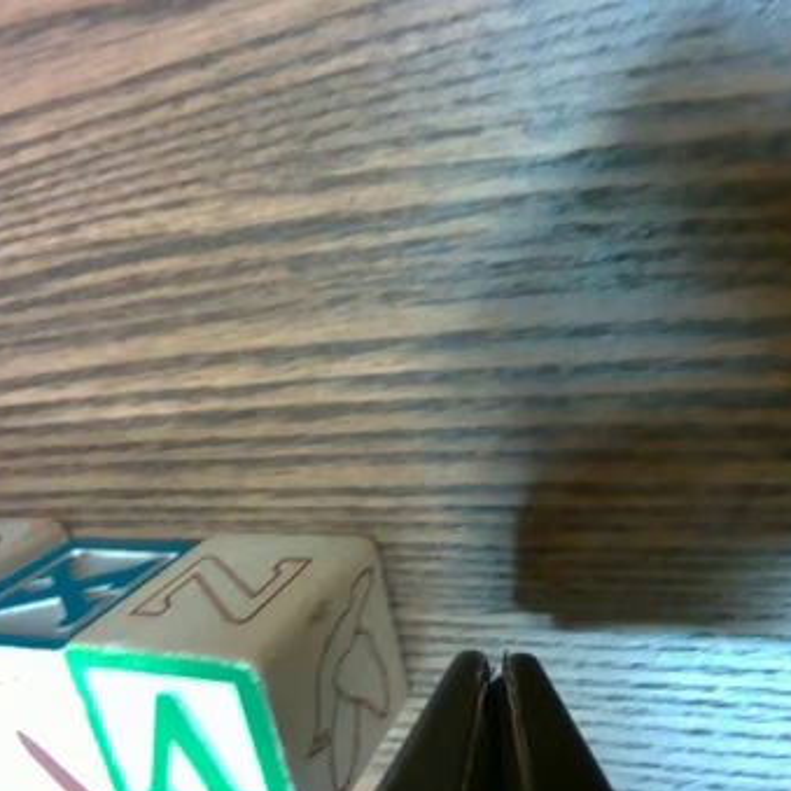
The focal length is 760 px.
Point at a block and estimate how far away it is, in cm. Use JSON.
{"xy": [236, 663], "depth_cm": 8.6}
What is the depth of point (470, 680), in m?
0.083
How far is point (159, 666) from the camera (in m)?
0.089
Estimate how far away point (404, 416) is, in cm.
10.2
